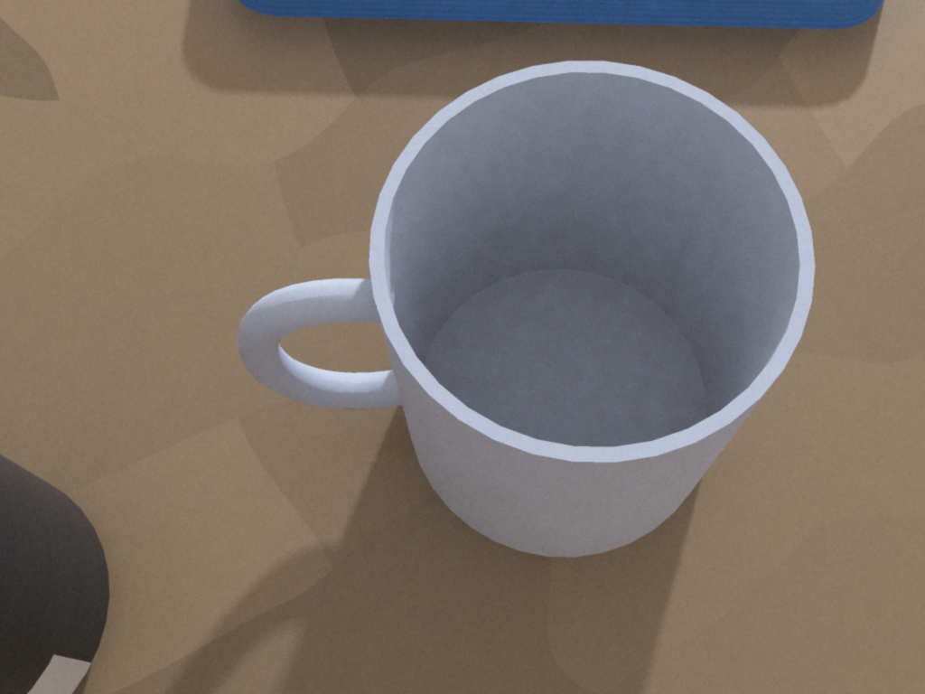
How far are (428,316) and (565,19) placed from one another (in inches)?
5.02

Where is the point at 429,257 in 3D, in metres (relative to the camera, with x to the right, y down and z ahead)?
(-0.008, -0.023, 0.274)

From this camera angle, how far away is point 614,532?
27.4cm

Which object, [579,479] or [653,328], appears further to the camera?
[653,328]

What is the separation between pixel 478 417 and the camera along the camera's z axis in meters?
0.206

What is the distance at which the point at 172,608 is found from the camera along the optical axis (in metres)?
0.299

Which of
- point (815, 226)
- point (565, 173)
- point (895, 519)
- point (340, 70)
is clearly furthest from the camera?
point (340, 70)

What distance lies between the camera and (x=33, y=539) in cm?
24.9

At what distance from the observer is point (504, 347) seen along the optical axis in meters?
0.320

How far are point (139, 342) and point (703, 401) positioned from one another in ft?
0.560

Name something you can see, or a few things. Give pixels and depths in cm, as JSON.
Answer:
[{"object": "mug", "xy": [566, 300], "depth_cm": 32.5}]

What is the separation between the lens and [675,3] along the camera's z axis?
35.3 cm

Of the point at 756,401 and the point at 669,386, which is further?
the point at 669,386

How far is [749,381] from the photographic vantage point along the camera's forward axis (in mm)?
244

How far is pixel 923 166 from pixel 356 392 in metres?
0.197

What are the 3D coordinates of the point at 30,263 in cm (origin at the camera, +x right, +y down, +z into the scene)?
(-13.7, -2.6, 33.9)

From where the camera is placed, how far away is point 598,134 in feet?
0.840

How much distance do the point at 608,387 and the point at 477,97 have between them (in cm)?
11.3
